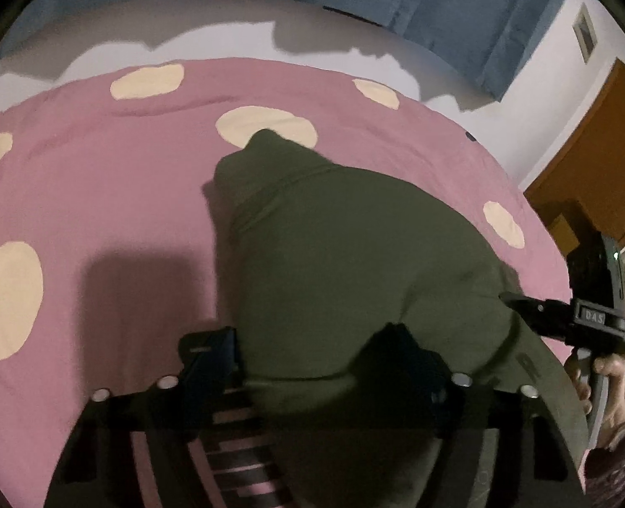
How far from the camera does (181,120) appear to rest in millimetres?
214

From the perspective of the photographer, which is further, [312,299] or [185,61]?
[185,61]

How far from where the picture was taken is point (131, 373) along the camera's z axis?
0.318 ft

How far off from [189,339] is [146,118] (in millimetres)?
232

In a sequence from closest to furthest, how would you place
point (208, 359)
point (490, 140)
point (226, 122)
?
point (208, 359)
point (226, 122)
point (490, 140)

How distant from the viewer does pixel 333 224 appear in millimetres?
129

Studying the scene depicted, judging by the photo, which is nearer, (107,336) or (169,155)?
(107,336)

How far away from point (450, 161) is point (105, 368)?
18.84 inches

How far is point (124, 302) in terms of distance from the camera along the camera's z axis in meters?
0.115

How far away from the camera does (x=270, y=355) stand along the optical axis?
0.336ft

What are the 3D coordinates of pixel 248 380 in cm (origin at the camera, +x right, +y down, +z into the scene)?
(-2.8, 5.5, 10.1)

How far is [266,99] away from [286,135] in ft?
0.260

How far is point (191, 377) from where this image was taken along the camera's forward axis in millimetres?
70

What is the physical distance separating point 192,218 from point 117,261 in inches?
2.31

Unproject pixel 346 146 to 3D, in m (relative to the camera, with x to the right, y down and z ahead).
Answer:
(0.037, -0.120, 0.269)

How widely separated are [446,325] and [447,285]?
24 millimetres

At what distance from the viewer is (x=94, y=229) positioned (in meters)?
0.131

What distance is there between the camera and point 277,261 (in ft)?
0.399

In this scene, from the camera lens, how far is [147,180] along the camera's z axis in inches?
6.52

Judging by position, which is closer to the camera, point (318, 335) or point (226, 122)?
point (318, 335)

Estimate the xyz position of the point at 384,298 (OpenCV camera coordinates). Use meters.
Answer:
(0.035, 0.021, 0.121)

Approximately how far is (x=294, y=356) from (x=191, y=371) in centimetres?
4.3

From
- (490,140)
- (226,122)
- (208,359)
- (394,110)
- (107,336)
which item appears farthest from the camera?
(490,140)
